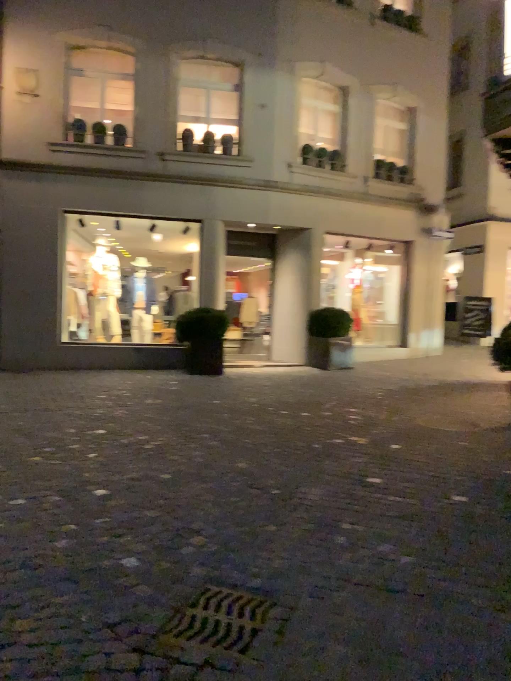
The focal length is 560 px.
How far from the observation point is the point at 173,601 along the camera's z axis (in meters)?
2.54

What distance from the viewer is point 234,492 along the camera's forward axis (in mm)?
3924

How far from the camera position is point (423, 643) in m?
2.23

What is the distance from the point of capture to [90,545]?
3.02 m

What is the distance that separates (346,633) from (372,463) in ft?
7.77

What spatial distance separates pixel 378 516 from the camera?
11.6ft

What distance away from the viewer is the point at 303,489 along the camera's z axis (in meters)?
4.00

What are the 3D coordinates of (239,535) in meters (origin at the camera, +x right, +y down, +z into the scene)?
(-0.09, 1.17, 3.26)

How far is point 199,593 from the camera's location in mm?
2621

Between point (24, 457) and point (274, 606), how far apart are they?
8.54 ft

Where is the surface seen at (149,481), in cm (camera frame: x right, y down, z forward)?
(-76, 106, 404)

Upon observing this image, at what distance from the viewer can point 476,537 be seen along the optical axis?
10.6 ft

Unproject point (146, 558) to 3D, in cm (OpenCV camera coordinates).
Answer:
(-56, 117, 292)

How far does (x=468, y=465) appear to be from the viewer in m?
4.55

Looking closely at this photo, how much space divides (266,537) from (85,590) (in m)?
1.07
